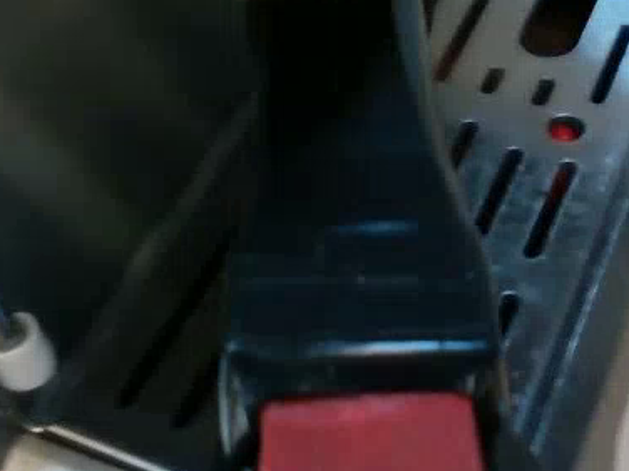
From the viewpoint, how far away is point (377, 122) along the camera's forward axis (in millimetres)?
112

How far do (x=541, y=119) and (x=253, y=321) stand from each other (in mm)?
221

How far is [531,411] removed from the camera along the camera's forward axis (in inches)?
9.39

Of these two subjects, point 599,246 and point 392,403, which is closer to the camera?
point 392,403

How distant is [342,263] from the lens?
97 mm

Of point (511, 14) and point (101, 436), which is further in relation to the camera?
point (511, 14)

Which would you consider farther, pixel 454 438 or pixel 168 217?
pixel 168 217

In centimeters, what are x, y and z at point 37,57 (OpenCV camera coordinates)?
(-5.8, -3.7, 21.6)

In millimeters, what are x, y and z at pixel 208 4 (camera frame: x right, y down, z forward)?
(-28, -62, 276)

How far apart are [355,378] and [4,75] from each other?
5.58 inches

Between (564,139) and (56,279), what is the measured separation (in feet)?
0.49

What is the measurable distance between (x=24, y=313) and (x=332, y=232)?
14.5 cm

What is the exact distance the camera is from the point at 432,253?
0.10 meters

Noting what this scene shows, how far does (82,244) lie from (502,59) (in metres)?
0.14

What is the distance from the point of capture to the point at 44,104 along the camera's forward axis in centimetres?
22.2

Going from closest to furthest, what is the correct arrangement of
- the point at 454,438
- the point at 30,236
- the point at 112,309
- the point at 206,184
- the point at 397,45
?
the point at 454,438 < the point at 397,45 < the point at 30,236 < the point at 112,309 < the point at 206,184

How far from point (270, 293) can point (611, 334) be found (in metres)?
0.18

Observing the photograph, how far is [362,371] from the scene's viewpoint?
91 mm

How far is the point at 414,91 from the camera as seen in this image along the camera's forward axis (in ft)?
0.38

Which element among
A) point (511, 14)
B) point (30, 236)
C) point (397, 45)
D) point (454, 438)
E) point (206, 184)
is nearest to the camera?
point (454, 438)

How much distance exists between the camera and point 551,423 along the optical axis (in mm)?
238

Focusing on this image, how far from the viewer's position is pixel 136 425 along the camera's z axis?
24.6 cm

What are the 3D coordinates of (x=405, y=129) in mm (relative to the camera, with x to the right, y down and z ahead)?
(10, -12, 111)
